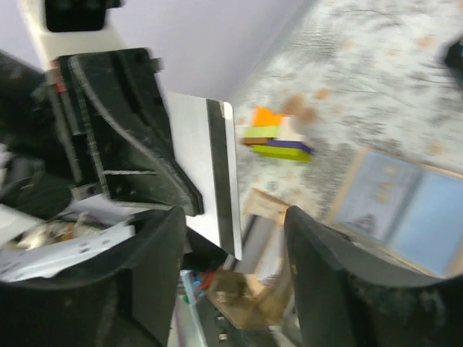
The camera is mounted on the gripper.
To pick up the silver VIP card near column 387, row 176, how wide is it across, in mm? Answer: 67 millimetres.
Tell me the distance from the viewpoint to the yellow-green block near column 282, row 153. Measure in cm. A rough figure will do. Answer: 47 centimetres.
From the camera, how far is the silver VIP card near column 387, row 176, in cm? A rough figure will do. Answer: 37 centimetres.
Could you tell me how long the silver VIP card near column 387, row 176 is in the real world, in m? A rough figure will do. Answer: 0.10 metres.
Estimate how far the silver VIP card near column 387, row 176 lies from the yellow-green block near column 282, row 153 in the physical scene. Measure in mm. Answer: 146 millimetres.
